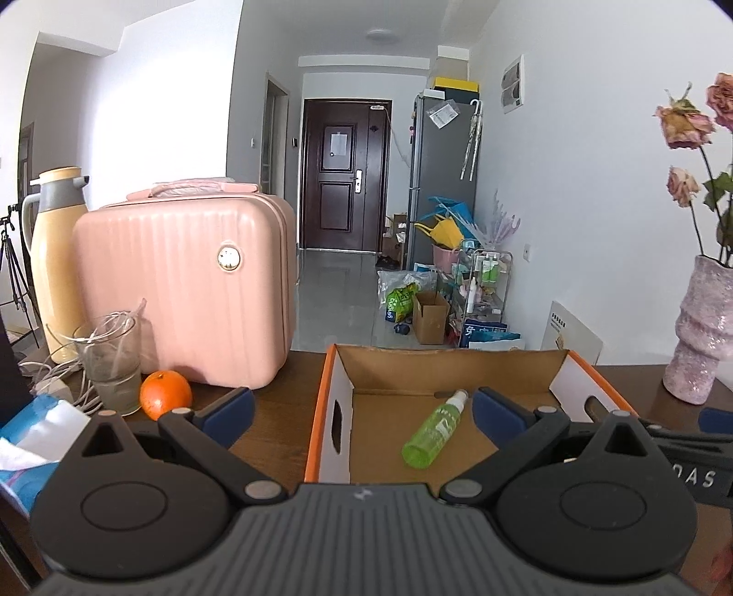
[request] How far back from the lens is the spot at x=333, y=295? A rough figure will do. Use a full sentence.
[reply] Seen from the camera, the spot at x=333, y=295 lies at a depth of 3.1 m.
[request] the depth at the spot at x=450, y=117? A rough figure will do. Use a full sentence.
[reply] From the viewpoint of this photo, the spot at x=450, y=117 is 2.5 m away.
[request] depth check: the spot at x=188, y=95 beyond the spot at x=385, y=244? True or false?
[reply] False.
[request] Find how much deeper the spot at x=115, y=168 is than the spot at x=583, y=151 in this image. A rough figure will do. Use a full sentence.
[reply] In this image, the spot at x=115, y=168 is behind the spot at x=583, y=151 by roughly 1.2 m.
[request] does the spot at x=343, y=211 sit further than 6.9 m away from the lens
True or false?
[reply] False.
